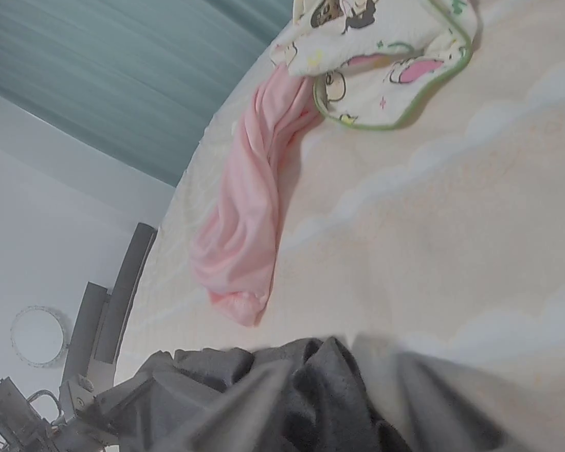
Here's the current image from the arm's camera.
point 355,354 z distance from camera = 9 centimetres
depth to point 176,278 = 44 centimetres
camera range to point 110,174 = 225 centimetres
